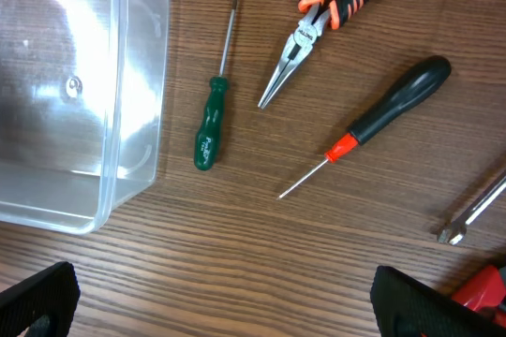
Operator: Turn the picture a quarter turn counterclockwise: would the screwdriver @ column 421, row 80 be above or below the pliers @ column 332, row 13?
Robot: above
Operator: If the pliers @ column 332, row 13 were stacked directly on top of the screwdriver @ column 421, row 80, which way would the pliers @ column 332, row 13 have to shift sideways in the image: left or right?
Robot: right
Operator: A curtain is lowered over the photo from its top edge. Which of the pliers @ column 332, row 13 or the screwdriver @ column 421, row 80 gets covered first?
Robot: the pliers
